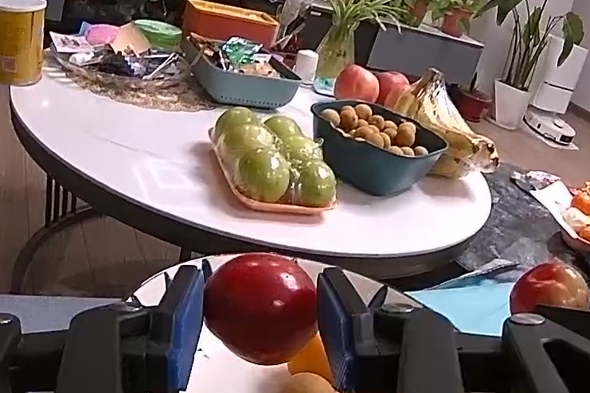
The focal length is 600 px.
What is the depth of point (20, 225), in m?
1.228
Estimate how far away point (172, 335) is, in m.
0.106
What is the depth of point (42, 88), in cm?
83.3
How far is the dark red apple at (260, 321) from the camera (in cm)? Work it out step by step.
True size ≈ 2.8 cm
Endpoints: (260, 253), (260, 365)
Size in pixels = 365 − 253 = 112 px
Distance from the camera = focal length × true size / size in pixels = 600 × 2.8 / 112 = 15.0 cm
